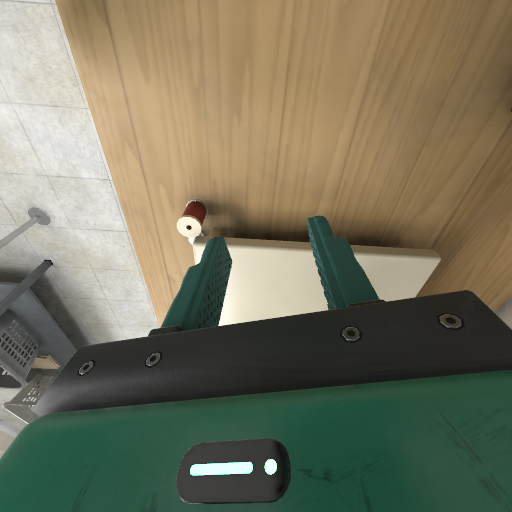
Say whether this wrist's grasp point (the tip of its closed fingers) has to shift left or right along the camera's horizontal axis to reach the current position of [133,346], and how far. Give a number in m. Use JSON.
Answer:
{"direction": "left", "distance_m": 0.042}

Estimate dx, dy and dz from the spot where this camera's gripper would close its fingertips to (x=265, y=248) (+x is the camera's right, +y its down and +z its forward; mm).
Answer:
(4, 0, 150)

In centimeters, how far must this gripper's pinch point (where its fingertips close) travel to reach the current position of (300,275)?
18.6

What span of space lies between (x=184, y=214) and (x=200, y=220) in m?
0.020

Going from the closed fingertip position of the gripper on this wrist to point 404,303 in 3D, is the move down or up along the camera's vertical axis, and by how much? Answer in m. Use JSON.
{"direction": "down", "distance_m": 0.021}

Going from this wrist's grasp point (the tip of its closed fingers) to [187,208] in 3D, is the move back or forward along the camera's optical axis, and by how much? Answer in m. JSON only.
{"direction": "forward", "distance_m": 0.159}

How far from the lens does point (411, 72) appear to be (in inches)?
9.35

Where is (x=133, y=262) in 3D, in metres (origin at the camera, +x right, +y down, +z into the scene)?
(-0.770, 0.041, 1.550)

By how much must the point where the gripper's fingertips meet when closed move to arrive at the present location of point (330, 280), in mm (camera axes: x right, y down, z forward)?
(21, 19, -59)

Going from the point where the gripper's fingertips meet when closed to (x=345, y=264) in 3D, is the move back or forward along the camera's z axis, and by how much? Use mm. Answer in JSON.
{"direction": "back", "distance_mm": 54}

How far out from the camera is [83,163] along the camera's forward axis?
1165 millimetres

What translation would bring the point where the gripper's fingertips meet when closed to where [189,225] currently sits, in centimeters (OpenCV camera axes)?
(-8.8, -2.8, 14.9)

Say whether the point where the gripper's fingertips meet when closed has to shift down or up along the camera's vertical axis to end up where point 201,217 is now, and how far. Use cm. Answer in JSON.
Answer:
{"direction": "up", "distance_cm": 3.9}

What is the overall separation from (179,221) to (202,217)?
1.21 inches

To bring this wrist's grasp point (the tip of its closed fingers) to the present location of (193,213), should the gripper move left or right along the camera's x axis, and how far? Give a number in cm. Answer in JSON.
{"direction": "left", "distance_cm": 8.3}

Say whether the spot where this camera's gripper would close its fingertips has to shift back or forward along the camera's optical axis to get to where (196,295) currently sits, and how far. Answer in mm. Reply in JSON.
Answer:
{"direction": "back", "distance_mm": 46}

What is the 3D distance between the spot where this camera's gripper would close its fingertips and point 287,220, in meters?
0.199

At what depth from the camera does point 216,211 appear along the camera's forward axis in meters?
0.338

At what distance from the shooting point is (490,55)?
0.749 feet

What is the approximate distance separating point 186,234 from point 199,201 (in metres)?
0.051
